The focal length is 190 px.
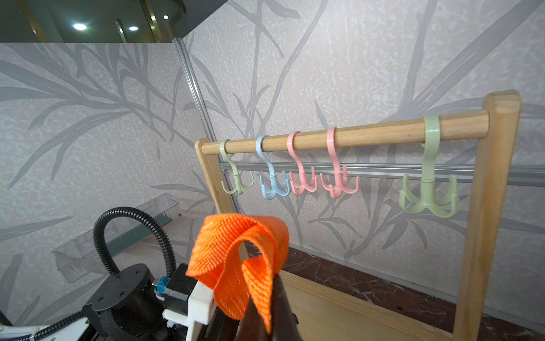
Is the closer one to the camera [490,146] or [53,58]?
[490,146]

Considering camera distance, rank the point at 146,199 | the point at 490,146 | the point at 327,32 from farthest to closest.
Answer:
the point at 146,199 → the point at 327,32 → the point at 490,146

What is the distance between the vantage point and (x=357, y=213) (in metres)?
0.673

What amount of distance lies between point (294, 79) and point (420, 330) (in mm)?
726

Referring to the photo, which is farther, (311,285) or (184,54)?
(184,54)

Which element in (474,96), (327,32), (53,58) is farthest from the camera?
(53,58)

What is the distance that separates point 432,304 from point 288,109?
708 mm

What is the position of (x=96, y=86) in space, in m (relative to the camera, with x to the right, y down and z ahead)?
(-0.571, -0.267, 0.642)

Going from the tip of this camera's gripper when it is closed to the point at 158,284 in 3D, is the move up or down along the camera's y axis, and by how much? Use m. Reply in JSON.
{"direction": "down", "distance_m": 0.053}

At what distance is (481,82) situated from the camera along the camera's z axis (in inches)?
15.12

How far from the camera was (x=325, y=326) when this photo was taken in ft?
1.893

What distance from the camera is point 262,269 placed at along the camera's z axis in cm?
8.1

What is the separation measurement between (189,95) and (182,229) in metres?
0.582

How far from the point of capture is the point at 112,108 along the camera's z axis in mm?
675

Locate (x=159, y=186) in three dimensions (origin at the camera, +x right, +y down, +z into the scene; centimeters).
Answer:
(-44.7, 6.0, 80.6)

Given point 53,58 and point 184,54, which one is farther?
point 184,54

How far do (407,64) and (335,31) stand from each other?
0.188m

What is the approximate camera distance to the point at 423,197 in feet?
0.863

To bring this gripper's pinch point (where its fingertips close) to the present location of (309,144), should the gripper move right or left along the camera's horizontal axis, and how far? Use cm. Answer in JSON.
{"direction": "right", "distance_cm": 7.3}

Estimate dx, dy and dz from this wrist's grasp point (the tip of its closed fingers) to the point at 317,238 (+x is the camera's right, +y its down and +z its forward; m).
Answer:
(0.223, 0.220, 0.735)

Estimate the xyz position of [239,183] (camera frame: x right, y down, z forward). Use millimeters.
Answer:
(-67, 28, 486)

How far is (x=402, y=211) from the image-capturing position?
22.79 inches

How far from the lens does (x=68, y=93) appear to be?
0.596 metres

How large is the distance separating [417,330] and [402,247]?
0.678 feet

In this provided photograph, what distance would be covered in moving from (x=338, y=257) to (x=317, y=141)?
655mm

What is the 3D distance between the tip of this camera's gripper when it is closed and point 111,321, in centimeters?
22.1

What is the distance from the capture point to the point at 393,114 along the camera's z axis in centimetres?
49.3
